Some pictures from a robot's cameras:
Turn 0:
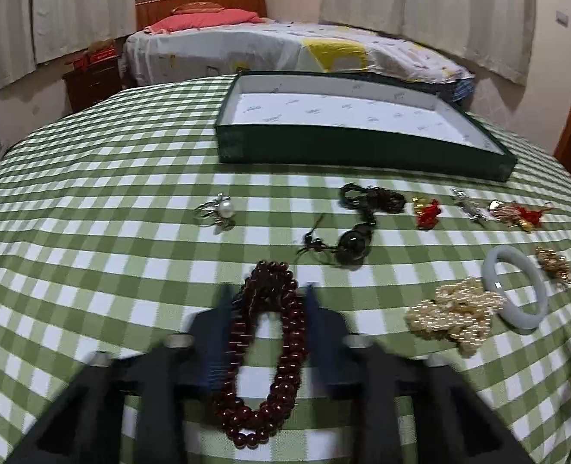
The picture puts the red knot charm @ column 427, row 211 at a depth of 17.1 cm.
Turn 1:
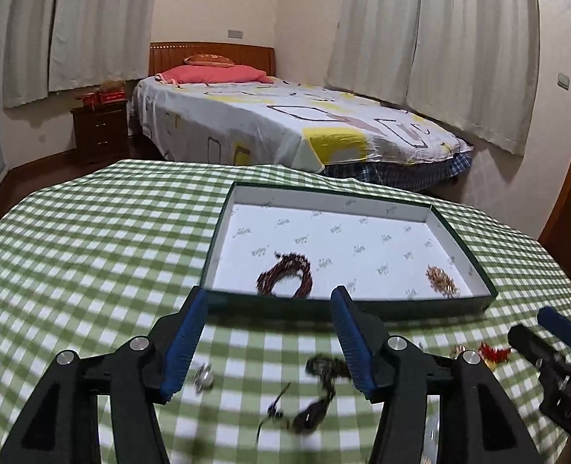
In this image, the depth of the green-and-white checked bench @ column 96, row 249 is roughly 26.6 cm.
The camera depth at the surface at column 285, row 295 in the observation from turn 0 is 11.9 cm.
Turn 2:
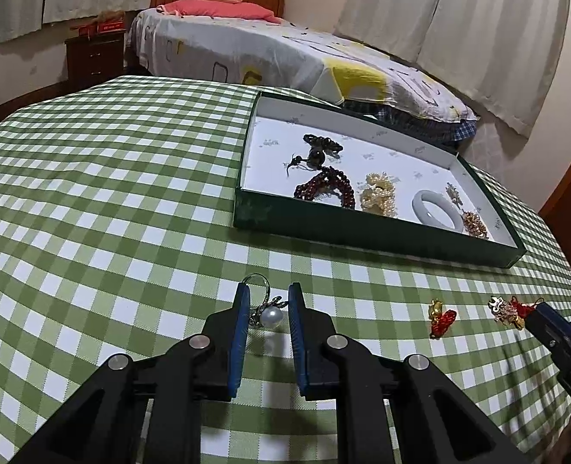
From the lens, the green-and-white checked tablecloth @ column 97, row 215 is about 16.0 cm away.
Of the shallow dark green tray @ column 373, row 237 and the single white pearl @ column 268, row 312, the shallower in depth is the single white pearl.
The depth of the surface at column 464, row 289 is 20.0 cm.
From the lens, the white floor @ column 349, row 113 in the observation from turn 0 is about 31.3 cm away.
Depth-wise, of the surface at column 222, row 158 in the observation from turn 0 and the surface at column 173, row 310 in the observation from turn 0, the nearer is the surface at column 173, row 310 in the observation from turn 0.
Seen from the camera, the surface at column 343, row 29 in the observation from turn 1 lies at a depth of 168.7 cm.
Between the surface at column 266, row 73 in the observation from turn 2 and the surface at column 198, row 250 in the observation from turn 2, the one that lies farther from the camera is the surface at column 266, row 73 in the observation from turn 2.
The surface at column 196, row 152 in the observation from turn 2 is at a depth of 23.9 cm.
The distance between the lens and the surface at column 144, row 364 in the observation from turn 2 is 6.4 cm.
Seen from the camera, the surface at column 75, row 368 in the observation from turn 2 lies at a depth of 9.1 cm.
